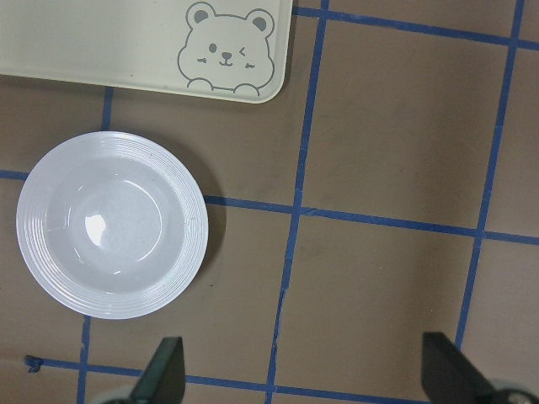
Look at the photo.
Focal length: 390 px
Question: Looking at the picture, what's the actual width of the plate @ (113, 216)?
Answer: Roughly 8.8 inches

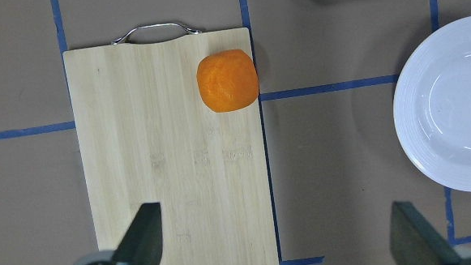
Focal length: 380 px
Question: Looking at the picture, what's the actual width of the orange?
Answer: Roughly 2.6 inches

